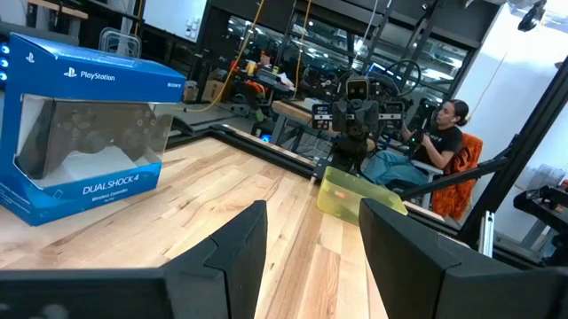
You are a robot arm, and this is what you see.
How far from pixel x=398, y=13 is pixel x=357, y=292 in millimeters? 4683 mm
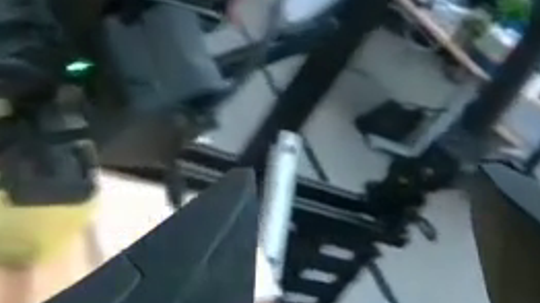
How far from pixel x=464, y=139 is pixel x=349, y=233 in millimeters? 184 mm
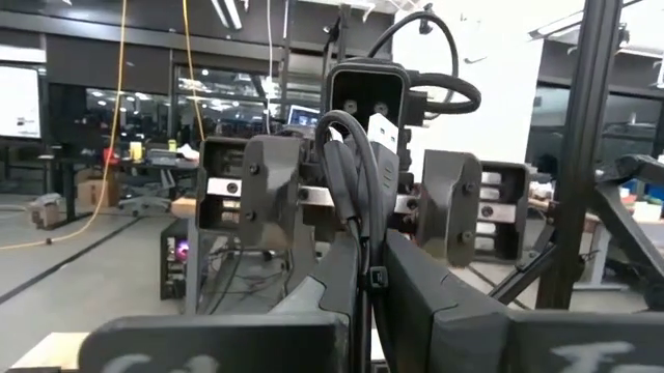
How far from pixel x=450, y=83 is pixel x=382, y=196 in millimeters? 128 mm
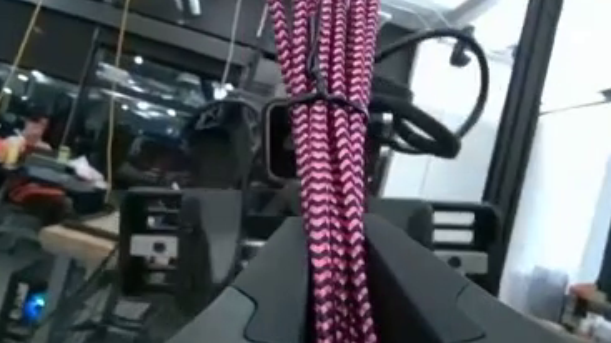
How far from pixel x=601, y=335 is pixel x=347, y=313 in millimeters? 3904 mm
